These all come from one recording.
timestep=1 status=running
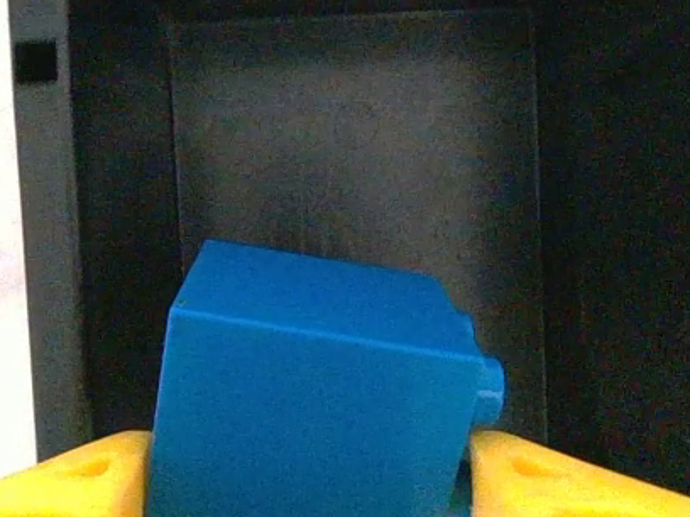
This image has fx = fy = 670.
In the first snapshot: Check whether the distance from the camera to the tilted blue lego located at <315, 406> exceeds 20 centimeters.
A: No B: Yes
A
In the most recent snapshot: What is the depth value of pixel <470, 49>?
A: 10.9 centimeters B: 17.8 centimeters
B
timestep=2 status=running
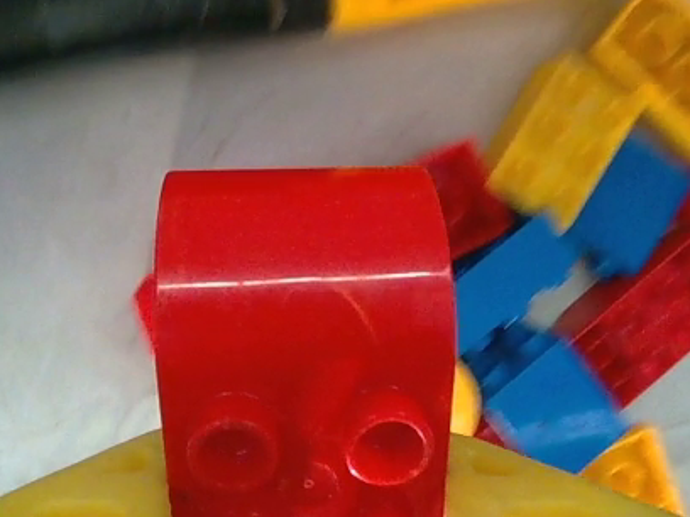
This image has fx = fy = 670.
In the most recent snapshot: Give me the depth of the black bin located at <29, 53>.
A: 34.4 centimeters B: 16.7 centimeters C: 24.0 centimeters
B
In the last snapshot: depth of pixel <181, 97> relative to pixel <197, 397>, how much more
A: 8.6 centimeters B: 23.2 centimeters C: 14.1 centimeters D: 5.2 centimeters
C
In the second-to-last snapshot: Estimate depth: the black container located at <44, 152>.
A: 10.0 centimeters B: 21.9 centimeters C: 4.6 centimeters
A
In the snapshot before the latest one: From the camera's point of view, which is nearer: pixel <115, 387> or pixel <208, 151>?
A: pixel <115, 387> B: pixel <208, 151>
A
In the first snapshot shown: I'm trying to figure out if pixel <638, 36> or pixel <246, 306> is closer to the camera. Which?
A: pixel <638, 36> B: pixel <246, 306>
B
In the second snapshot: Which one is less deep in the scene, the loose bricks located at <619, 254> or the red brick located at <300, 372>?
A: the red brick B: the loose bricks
A
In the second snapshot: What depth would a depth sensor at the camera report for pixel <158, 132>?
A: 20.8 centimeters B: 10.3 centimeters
A
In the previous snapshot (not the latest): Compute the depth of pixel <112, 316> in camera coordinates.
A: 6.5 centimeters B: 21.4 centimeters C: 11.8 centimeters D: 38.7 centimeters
C
